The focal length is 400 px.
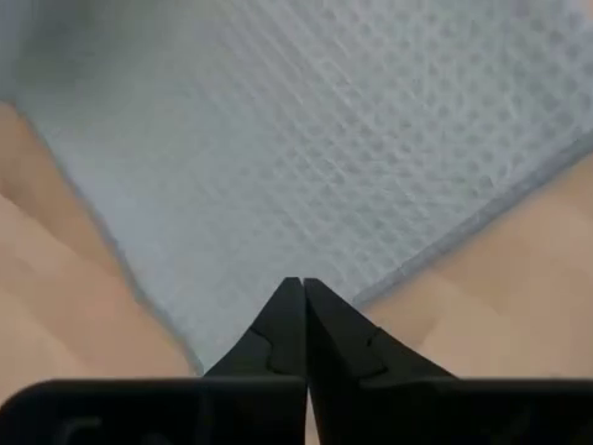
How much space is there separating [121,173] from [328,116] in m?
0.102

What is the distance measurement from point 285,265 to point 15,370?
0.164 metres

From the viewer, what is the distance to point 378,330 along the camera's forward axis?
7.7 cm

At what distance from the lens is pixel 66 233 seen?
0.648 feet

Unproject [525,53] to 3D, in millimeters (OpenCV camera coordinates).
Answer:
(86, -63, 156)

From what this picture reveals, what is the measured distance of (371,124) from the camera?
0.167 meters

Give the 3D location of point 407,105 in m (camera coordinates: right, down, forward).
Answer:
(0.044, -0.047, 0.164)

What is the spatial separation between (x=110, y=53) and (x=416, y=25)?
0.140 meters

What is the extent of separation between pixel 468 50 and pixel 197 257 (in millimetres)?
142

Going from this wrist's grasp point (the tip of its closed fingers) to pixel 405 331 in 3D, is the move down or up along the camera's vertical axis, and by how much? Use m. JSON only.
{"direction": "down", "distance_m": 0.026}

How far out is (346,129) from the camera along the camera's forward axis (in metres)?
0.169

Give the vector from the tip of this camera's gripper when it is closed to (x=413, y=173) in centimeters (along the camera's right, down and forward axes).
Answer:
(4.3, -3.9, 5.5)

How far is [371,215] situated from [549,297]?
7.3cm

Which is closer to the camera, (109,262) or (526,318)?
(526,318)

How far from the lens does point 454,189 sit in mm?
162

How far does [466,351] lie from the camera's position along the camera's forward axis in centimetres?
16.4

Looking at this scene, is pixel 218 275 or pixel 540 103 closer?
pixel 540 103

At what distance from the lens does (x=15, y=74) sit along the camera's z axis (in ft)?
0.655

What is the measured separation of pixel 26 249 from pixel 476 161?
22.0 centimetres

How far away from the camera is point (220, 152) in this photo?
0.590 feet

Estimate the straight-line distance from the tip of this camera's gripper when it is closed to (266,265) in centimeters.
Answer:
7.1

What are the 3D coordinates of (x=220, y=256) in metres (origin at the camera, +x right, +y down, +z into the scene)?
(-0.035, 0.016, 0.182)

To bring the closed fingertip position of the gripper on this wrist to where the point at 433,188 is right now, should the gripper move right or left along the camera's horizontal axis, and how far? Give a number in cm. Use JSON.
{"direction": "right", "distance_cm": 5.1}

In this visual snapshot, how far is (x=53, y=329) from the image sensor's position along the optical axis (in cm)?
20.2

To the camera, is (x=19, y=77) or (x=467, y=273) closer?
(x=467, y=273)
